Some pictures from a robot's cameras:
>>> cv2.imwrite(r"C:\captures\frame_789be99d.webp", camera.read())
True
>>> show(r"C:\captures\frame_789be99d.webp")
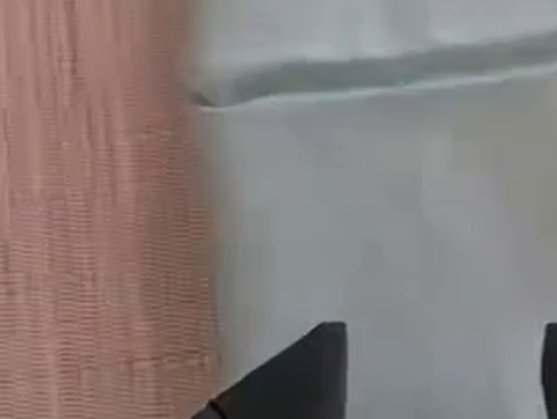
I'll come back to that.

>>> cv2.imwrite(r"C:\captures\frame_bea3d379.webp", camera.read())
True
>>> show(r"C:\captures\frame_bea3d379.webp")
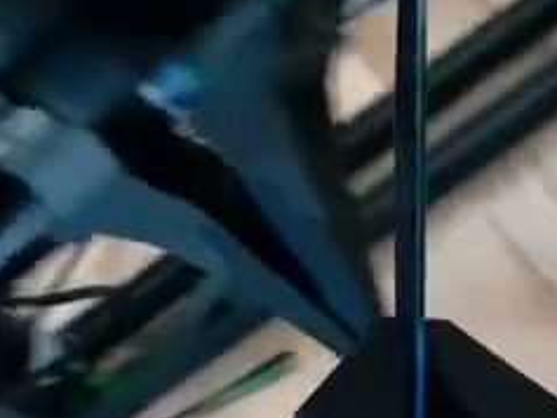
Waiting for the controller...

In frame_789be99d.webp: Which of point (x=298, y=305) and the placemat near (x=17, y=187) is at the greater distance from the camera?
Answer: placemat near (x=17, y=187)
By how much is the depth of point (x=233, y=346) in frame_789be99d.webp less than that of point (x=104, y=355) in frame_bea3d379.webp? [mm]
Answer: 274
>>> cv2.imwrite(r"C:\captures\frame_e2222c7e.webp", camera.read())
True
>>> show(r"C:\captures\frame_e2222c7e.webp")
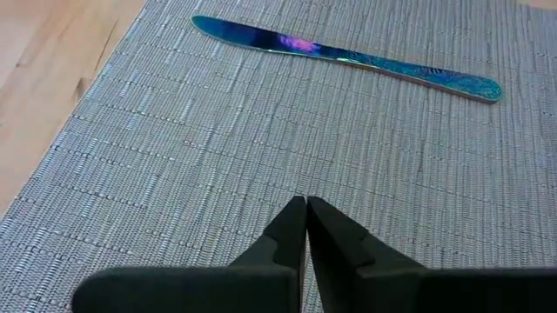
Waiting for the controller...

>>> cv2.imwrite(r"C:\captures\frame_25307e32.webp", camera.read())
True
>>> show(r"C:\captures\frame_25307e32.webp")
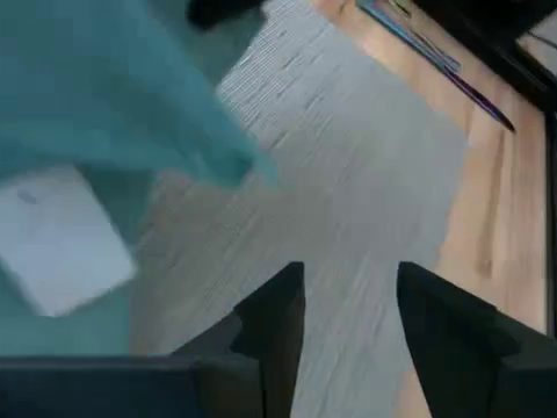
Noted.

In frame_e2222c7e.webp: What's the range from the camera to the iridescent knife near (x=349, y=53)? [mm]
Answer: 212
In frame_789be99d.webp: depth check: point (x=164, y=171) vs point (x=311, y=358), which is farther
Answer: point (x=164, y=171)
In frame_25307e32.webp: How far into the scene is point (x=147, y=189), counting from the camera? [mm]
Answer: 200
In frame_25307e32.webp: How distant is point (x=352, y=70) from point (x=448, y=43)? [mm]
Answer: 197
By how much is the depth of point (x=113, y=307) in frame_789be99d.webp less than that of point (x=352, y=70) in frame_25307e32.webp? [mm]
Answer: 164
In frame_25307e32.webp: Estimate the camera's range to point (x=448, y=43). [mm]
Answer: 440
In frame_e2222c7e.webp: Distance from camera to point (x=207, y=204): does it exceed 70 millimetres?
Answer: yes
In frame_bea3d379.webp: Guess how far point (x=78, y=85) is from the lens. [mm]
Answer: 166
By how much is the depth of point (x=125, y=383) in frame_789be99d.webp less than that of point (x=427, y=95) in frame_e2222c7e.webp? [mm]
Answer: 45
